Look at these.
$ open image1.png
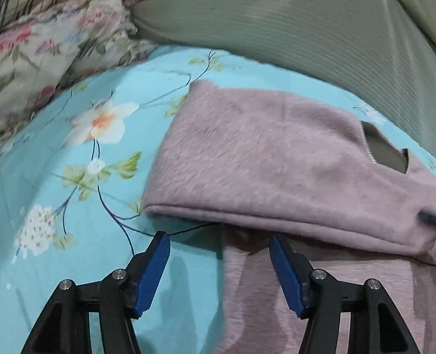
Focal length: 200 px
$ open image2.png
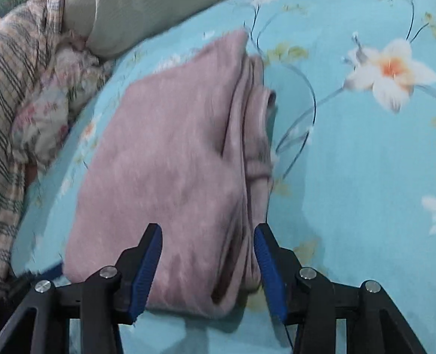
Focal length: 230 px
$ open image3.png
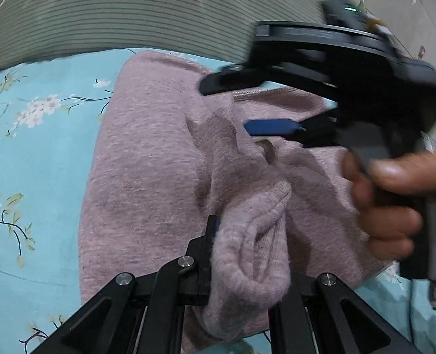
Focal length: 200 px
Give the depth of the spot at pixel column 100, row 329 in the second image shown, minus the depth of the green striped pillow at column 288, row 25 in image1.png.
-0.257 m
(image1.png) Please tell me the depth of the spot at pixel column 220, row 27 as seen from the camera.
around 0.345 m
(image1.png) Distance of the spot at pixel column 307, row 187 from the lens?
around 0.153 m
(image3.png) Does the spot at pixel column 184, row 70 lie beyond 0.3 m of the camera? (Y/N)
N
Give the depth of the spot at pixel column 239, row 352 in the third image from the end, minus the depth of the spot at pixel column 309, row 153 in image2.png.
-0.091 m
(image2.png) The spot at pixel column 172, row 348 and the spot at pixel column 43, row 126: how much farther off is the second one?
around 0.348 m
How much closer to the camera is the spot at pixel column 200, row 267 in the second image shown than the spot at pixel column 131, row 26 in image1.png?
0.220 m
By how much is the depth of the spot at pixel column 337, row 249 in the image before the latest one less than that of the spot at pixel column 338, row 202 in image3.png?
0.034 m
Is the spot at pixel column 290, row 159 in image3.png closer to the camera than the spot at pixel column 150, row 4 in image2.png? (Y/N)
Y
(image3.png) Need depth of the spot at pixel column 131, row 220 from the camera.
around 0.110 m
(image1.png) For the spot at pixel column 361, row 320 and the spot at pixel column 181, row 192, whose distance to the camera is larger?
the spot at pixel column 181, row 192
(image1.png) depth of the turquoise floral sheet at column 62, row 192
around 0.145 m
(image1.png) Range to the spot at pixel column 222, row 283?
around 0.118 m
